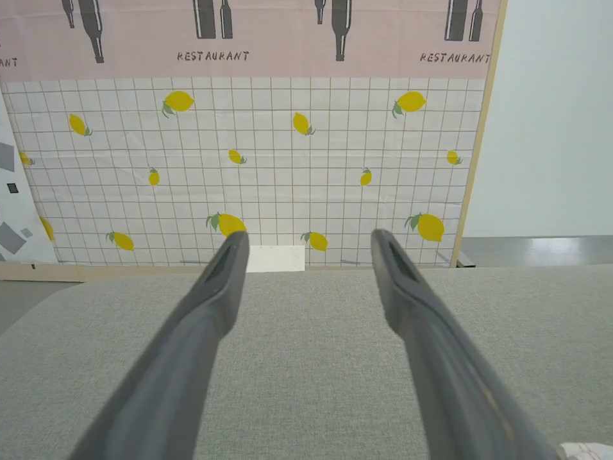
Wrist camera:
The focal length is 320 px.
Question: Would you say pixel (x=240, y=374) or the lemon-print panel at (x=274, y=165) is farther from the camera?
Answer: The lemon-print panel at (x=274, y=165).

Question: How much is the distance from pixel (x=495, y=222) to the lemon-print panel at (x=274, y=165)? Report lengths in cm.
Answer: 83.5 cm.

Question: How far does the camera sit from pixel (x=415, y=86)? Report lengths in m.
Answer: 0.764 m.

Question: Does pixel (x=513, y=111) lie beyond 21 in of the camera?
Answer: Yes.

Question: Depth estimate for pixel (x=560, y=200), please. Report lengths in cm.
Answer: 110.0 cm.

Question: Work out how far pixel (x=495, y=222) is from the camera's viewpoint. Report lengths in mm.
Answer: 1132 mm.

